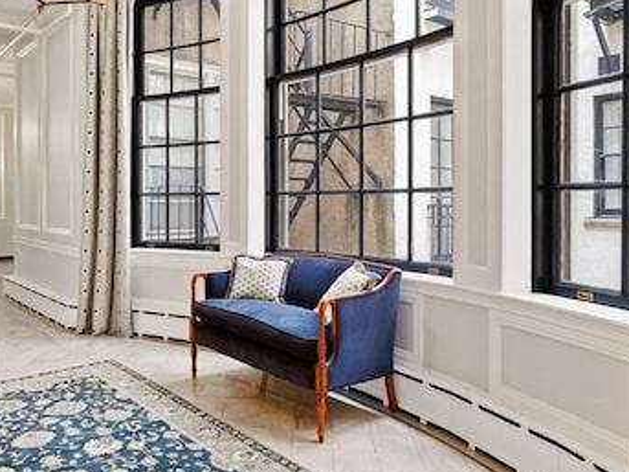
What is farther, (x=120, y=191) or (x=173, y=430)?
(x=120, y=191)

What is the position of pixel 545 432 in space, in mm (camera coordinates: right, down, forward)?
(917, 792, 2538)

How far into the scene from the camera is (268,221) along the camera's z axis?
4.36m

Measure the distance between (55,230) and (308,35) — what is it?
123 inches

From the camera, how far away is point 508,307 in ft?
8.88

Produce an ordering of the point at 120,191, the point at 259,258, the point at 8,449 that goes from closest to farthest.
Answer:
1. the point at 8,449
2. the point at 259,258
3. the point at 120,191

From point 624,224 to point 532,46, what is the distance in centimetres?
90

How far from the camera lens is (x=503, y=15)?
267 cm

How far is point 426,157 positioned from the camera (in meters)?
3.42

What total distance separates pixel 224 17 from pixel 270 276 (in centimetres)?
205

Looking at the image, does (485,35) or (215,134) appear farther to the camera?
(215,134)

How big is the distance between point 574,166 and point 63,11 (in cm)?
459

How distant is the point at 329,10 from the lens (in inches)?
154

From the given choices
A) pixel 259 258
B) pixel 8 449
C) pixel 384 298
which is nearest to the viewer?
pixel 8 449

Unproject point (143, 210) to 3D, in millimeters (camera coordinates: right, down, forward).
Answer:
(-1533, -230, 4878)

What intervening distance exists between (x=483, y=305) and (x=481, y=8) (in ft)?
4.62

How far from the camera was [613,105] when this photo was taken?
2.47 meters

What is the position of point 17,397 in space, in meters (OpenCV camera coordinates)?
(-1.77, 0.97, 3.20)

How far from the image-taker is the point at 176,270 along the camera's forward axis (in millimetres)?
4575

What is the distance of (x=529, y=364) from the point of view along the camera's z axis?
2.62 m

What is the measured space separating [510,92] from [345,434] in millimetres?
1837

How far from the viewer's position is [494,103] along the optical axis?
2.73 m
